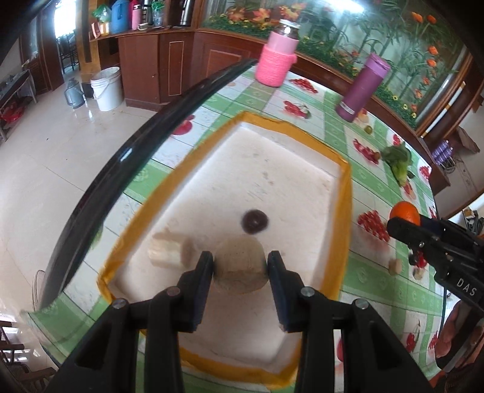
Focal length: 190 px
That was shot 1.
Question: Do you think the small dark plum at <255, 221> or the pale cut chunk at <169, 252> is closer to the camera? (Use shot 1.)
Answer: the pale cut chunk

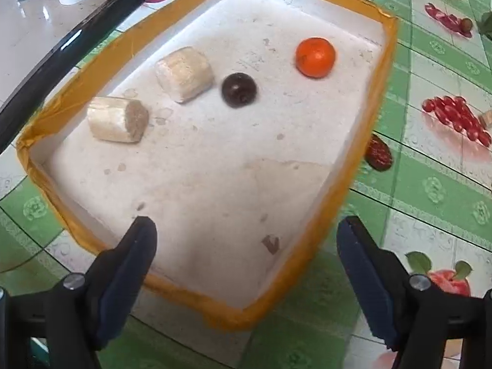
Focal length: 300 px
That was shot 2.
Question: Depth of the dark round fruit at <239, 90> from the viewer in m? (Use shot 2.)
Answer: 0.218 meters

